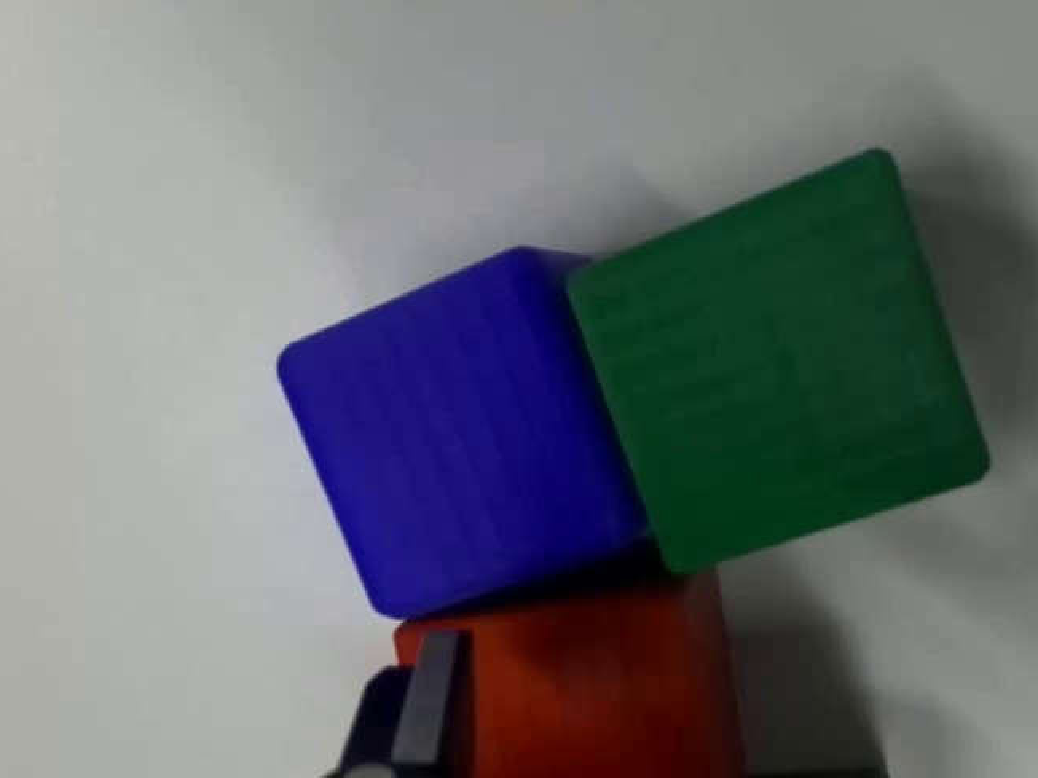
I need the actual distance from the red cube at pixel x=593, y=703 to the green cube at pixel x=783, y=361, not the on-screen one. (Unit: cm)
6.2
Ignore everything else; how wide is the blue cube at pixel x=467, y=434? (Unit: cm)
4.9
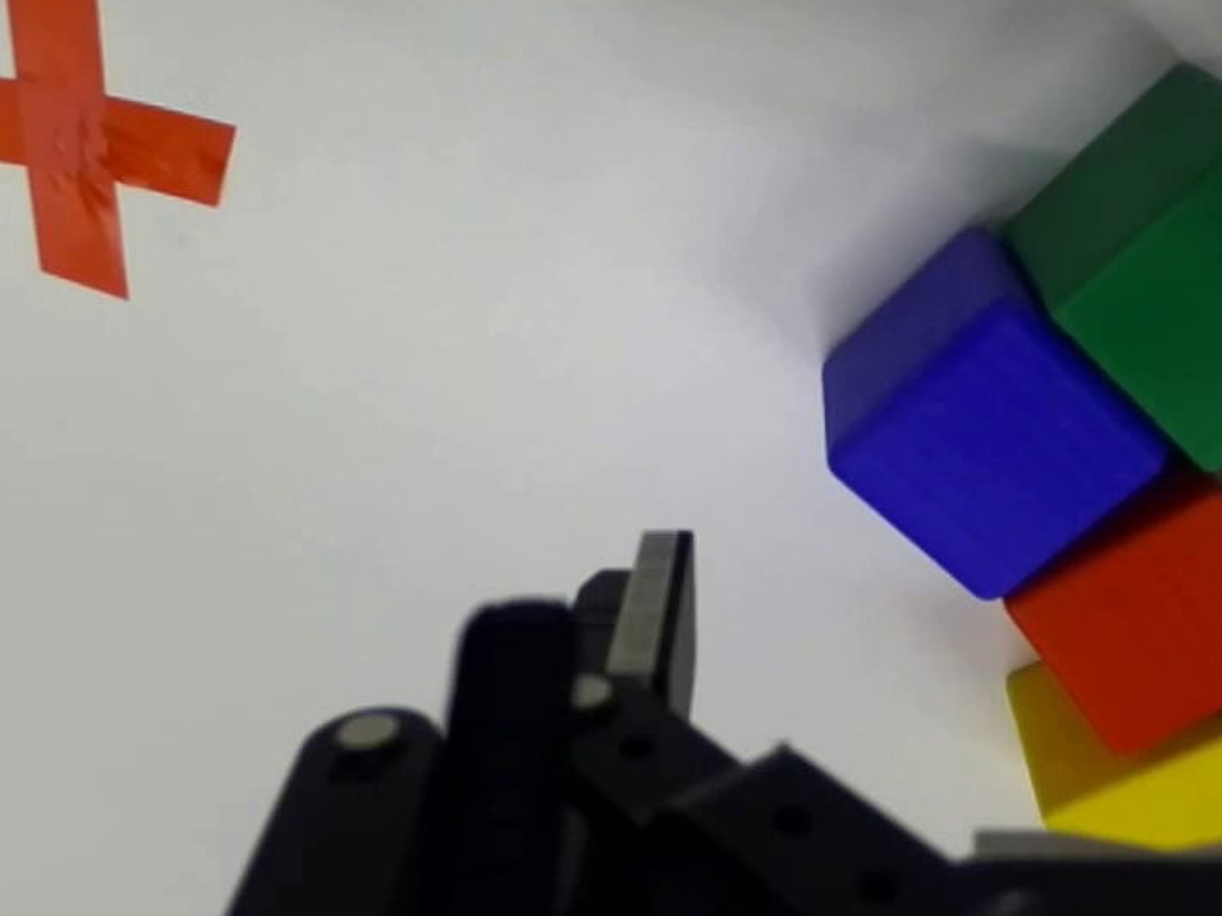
I need the actual distance from the yellow cube at pixel x=1176, y=793 to the blue cube at pixel x=1002, y=442, not the on-screen one. (Unit: cm)
9.9
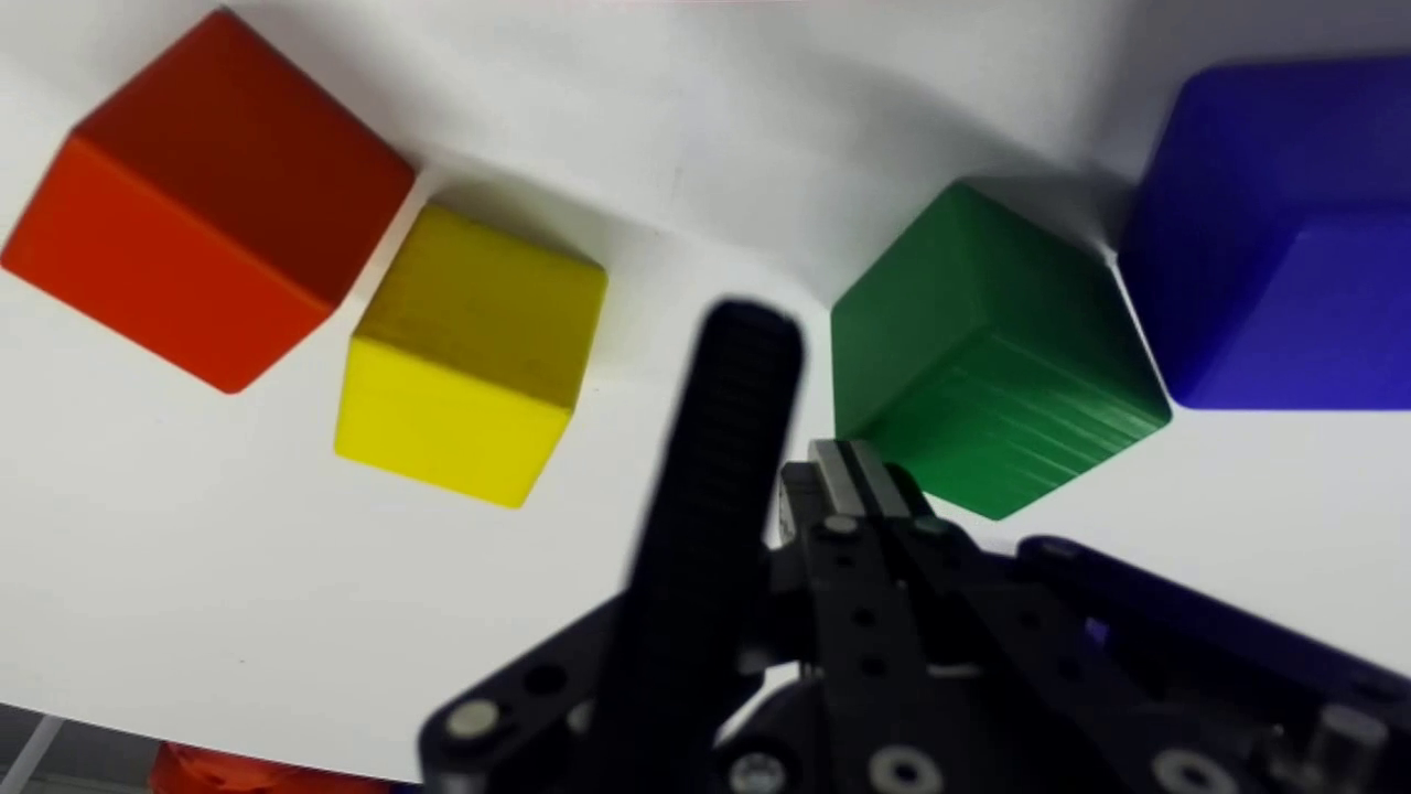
I need the actual distance from the blue cube at pixel x=1301, y=244 to the yellow cube at pixel x=473, y=341, not the on-screen one. (Unit: cm)
15.5
